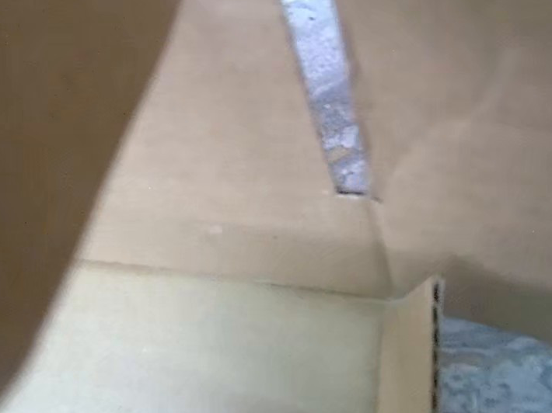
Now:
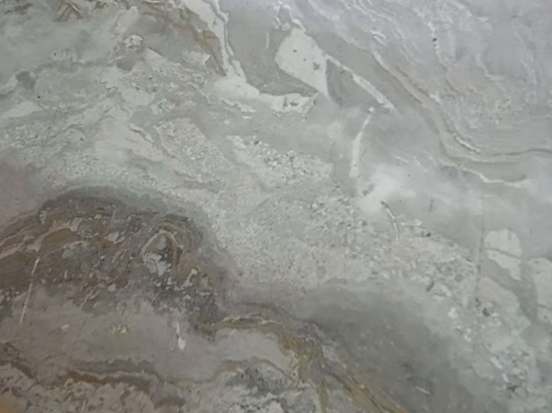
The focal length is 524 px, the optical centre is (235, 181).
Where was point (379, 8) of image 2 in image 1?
out of view
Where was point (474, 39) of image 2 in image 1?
out of view
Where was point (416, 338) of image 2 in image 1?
out of view
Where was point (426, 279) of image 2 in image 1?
out of view
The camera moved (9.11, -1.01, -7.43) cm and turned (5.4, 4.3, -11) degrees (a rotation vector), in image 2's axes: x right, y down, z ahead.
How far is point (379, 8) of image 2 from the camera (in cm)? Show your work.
In image 1: out of view, so can't triangulate
Depth by eye ≈ 23.6 cm
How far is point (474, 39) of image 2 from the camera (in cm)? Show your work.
In image 1: out of view, so can't triangulate
Depth by eye ≈ 21.7 cm
